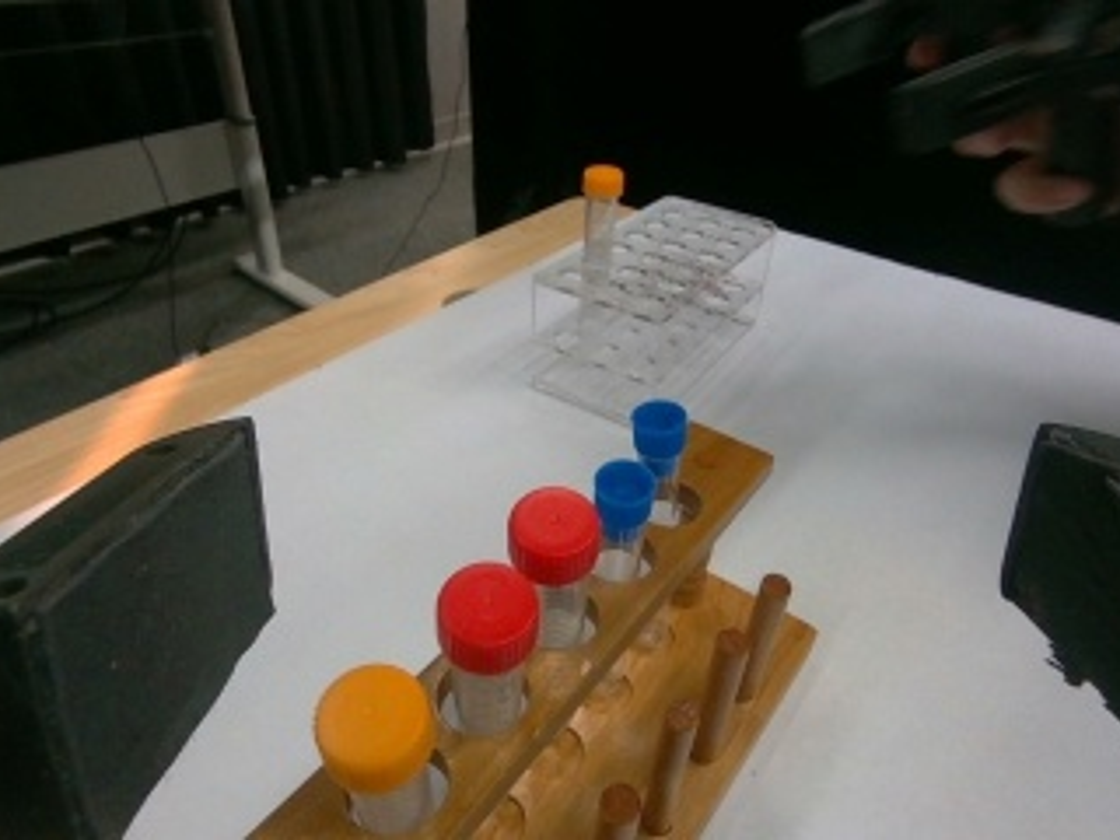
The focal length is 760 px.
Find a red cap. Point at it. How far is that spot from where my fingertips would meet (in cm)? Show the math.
Where the fingertips would meet: at (628, 471), depth ≈ 11.4 cm
Red cap: at (554, 516), depth ≈ 17.1 cm
Forward = object depth - fingertip depth = 17.1 - 11.4 = 5.7 cm
Right of the fingertips ≈ -1.2 cm
Down from the fingertips ≈ 1.4 cm
Distance = √(forward² + right² + down²) = √(5.7² + (-1.2)² + 1.4²) = 6.0 cm
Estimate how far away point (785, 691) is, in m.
0.283
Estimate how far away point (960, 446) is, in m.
0.418
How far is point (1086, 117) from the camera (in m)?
0.262
